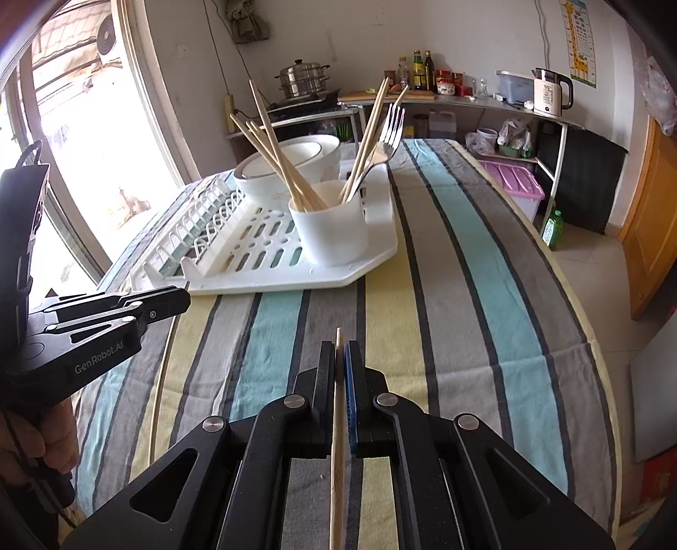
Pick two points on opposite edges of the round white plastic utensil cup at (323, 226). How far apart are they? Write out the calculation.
Real size ≈ 6.2 cm
Edges: (299, 235), (363, 212)
Size in the image = √((363 - 299)² + (235 - 212)²) = 68 px
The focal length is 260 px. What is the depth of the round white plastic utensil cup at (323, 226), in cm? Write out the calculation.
Distance from the camera = focal length · real size / size in the image = 260 · 6.2 / 68 = 23.7 cm
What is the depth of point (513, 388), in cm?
14.7
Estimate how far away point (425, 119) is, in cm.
118.9
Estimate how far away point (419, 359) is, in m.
0.182
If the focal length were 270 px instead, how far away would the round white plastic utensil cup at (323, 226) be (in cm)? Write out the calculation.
Distance from the camera = focal length · real size / size in the image = 270 · 6.2 / 68 = 24.6 cm
